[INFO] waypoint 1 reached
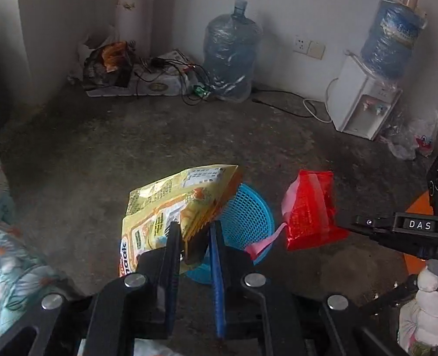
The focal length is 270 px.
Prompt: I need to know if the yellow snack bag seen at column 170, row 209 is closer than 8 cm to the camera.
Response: Nope.

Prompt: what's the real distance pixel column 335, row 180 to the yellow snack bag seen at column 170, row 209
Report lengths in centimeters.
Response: 108.7

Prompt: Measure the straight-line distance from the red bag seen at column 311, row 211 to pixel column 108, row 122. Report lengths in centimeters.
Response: 100.7

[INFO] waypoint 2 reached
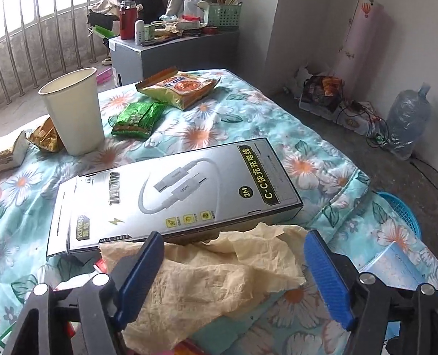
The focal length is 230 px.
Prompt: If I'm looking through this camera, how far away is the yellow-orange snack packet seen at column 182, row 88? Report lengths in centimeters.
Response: 30.7

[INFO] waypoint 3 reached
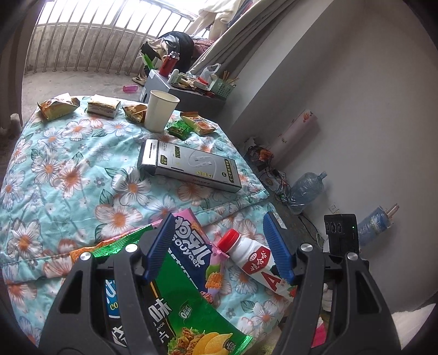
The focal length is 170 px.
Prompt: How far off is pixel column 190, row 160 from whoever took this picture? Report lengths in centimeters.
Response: 31.6

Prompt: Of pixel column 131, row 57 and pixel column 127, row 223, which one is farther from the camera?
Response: pixel column 131, row 57

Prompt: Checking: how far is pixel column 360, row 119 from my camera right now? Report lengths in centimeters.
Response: 116.5

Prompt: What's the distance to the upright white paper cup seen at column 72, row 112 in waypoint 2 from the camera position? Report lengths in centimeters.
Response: 19.3

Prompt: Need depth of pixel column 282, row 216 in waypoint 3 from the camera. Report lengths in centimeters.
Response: 138.7

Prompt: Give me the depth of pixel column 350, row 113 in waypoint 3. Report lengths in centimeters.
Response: 122.0

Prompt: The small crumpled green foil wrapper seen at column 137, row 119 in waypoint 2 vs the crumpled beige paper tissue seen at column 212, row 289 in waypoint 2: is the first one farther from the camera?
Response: Yep.

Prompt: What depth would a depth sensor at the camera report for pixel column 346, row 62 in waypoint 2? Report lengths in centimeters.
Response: 108.3

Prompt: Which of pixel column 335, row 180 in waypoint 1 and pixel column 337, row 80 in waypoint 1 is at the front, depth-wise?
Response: pixel column 335, row 180 in waypoint 1

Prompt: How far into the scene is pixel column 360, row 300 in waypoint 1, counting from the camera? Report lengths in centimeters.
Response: 75.0

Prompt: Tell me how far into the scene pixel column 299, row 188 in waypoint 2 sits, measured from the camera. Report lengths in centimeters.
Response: 21.0

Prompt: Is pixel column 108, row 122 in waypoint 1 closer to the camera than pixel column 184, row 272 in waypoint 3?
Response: Nope.

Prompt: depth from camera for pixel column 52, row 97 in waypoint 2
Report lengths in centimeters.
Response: 17.0

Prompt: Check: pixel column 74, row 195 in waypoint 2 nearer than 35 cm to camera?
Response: Yep.

